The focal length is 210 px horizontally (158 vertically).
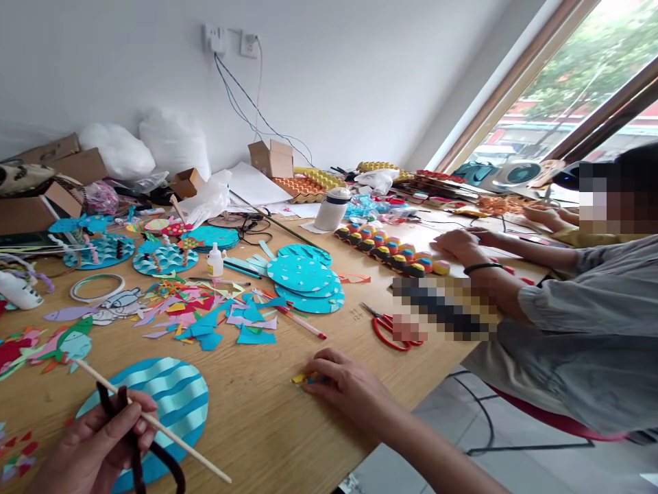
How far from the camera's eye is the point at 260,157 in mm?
1004

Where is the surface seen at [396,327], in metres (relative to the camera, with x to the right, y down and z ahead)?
(0.113, 0.196, 0.466)

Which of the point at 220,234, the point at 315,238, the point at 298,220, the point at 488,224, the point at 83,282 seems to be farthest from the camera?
the point at 488,224

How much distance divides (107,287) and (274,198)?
73.9cm

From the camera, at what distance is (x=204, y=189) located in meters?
0.590

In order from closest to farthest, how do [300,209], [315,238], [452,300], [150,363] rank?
[150,363]
[452,300]
[315,238]
[300,209]

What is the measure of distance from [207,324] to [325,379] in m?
0.207

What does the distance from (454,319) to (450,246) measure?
0.320 meters

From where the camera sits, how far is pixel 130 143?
0.568 meters

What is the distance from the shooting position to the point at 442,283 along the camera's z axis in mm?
663

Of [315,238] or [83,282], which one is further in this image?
[315,238]

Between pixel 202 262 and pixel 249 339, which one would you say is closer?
pixel 249 339

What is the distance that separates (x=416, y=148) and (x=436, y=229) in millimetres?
1727

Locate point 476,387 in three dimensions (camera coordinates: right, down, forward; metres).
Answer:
(0.617, 0.843, 1.269)

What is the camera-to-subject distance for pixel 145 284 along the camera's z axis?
0.345m

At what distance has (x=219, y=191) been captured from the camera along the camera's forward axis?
23.77 inches

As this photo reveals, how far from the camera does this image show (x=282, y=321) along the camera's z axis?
15.22 inches

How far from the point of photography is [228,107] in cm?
89.4

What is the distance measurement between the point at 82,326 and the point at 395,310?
0.579m

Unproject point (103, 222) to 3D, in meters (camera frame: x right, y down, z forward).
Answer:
(-0.522, -0.079, 0.365)

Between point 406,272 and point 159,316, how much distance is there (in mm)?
570

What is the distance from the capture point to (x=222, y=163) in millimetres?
939
